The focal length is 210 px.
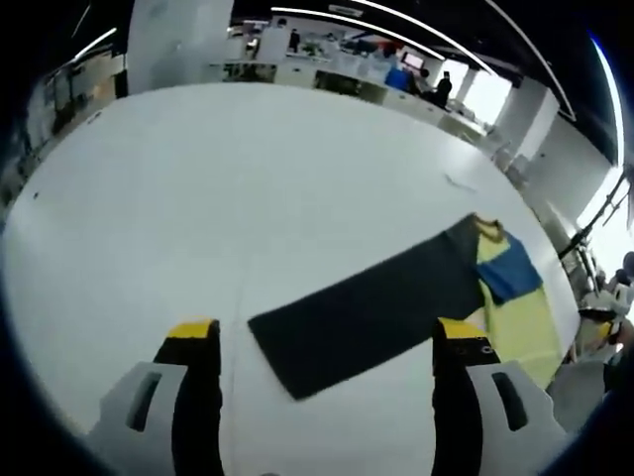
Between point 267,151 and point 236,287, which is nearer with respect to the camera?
point 236,287

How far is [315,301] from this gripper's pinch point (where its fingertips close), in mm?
81

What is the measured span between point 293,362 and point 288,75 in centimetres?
231.4

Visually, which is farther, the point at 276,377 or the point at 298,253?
the point at 298,253

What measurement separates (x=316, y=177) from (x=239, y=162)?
136mm

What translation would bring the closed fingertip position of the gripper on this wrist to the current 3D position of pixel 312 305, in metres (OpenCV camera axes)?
(-0.010, 0.021, 0.075)

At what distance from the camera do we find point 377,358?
175 millimetres

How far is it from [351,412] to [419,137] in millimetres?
814

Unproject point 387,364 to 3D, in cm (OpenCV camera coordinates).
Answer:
(6.2, 13.1, 17.4)

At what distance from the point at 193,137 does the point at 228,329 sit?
403mm

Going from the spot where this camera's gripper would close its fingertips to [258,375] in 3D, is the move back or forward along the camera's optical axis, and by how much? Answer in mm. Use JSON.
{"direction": "forward", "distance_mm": 20}

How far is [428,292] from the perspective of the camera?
0.787 ft

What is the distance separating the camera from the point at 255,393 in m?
0.132

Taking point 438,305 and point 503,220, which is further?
point 503,220

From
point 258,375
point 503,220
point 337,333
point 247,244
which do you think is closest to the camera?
point 258,375

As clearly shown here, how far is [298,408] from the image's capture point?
5.20 inches

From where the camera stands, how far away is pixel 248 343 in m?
0.161

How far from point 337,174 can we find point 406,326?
268mm

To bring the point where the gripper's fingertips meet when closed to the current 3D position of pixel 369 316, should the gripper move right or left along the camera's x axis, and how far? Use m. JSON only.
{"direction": "right", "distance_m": 0.048}

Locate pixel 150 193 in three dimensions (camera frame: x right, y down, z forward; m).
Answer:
(-0.270, -0.060, 0.235)

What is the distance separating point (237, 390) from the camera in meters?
0.130

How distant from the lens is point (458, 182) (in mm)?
498

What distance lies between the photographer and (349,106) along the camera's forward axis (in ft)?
2.309

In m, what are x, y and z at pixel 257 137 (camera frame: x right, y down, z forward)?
(-0.144, -0.201, 0.393)

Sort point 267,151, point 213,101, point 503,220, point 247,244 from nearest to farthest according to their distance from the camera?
point 247,244, point 267,151, point 503,220, point 213,101

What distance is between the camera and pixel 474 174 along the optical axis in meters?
0.618

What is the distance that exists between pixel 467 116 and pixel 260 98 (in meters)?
4.476
